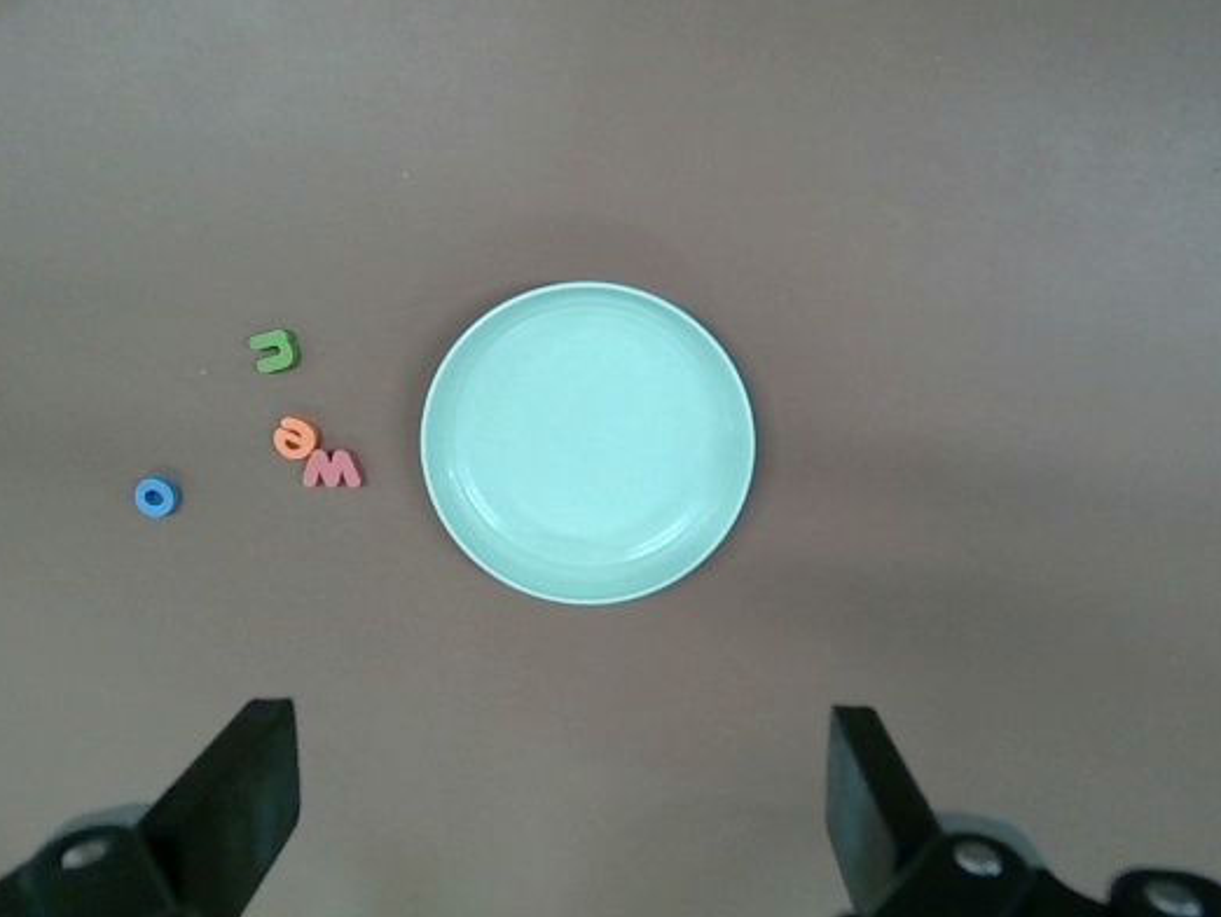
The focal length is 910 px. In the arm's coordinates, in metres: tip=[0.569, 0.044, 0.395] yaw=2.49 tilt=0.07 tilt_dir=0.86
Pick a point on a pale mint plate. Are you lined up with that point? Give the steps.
Pale mint plate: pixel (585, 422)
Where the gripper would land: (608, 377)
Gap right in the picture: about -0.014 m
Gap up in the picture: about -0.027 m
Picture right, in the arm's axes = (cos(yaw), sin(yaw)) = (cos(2.49), sin(2.49)) = (-0.795, 0.606)
Picture up, in the arm's axes = (-sin(yaw), cos(yaw)) = (-0.606, -0.795)
Move = gap right * picture right + gap up * picture up = -0.014 * (-0.795, 0.606) + (-0.027) * (-0.606, -0.795) = (0.027, 0.013) m
New position = tip + move = (0.569, 0.044) + (0.027, 0.013) = (0.596, 0.057) m
Distance to move = sqrt(0.027^2 + 0.013^2) = 0.030 m
Lined up (within 0.02 m)? 0.030 >= 0.02, so no
